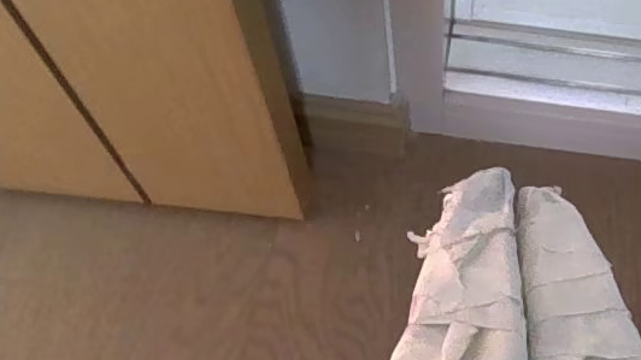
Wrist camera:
Prompt: I'd like the distance from the camera to the surface at (310, 139). Round it.
Response: Approx. 0.84m

Prompt: How far off is the surface at (52, 49) from whoever took this picture? Round it.
Response: Approx. 0.60m

Prompt: The surface at (135, 121): less than 2m from camera? Answer yes or no.
Response: Yes

Prompt: how far away is the surface at (347, 266) from the surface at (310, 139)
Round it.
Response: Approx. 0.15m

Prompt: What depth would a depth sensor at the camera report for the surface at (369, 294)? Round it.
Response: Approx. 0.76m

